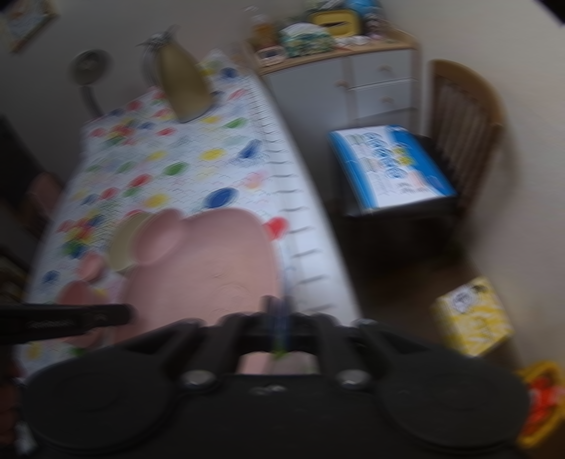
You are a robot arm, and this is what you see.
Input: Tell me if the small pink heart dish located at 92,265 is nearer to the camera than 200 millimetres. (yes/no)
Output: no
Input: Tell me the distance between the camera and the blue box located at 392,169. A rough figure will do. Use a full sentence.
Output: Looking through the camera, the blue box located at 392,169 is about 754 millimetres away.
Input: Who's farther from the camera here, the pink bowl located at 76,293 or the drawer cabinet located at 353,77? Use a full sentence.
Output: Between the drawer cabinet located at 353,77 and the pink bowl located at 76,293, the one that lies farther from the camera is the drawer cabinet.
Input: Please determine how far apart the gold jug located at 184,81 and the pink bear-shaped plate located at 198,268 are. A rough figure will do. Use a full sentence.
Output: The 3D distance between the gold jug located at 184,81 and the pink bear-shaped plate located at 198,268 comes to 614 millimetres.
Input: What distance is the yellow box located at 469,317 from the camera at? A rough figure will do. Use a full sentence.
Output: As far as I can tell, the yellow box located at 469,317 is 725 millimetres from the camera.
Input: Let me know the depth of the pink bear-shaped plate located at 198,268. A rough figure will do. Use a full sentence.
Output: The distance between the camera and the pink bear-shaped plate located at 198,268 comes out to 199 millimetres.
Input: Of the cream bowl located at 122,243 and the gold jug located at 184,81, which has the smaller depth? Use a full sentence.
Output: The cream bowl located at 122,243 and the gold jug located at 184,81 differ in depth, and the closer of them is the cream bowl.
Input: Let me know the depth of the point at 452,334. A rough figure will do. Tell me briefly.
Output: The camera depth at the point at 452,334 is 749 millimetres.
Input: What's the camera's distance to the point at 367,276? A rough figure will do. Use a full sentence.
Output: Along the camera's viewing axis, the point at 367,276 is 1037 millimetres out.
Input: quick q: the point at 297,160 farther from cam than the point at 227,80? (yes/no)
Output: no
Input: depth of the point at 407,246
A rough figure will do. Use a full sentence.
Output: The camera is separated from the point at 407,246 by 1064 millimetres.
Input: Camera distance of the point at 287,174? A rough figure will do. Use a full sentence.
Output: The camera sees the point at 287,174 at a depth of 419 millimetres.
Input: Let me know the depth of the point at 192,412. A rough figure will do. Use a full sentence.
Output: The camera sees the point at 192,412 at a depth of 45 millimetres.
